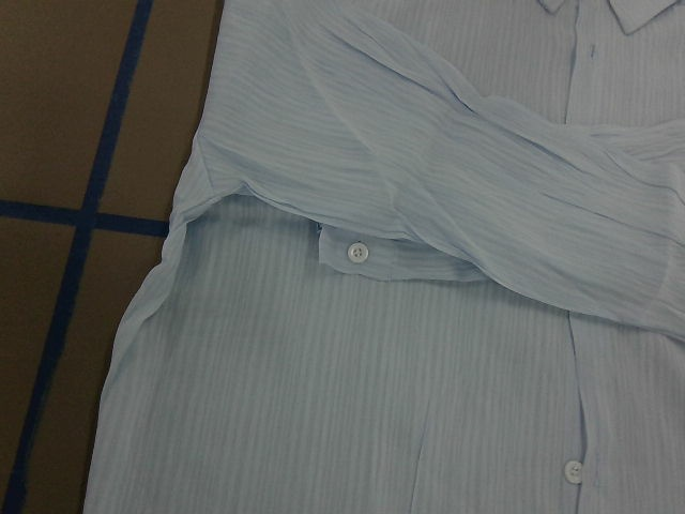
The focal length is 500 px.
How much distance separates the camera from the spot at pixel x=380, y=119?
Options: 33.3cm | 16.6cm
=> 33.3cm
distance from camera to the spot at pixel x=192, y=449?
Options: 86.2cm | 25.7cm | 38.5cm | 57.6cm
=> 25.7cm
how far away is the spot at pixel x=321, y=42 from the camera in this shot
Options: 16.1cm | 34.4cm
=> 34.4cm
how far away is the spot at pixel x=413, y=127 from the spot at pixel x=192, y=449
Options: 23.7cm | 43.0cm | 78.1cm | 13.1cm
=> 23.7cm
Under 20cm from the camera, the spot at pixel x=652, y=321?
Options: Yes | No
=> No
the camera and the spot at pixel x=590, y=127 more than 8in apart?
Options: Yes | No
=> Yes
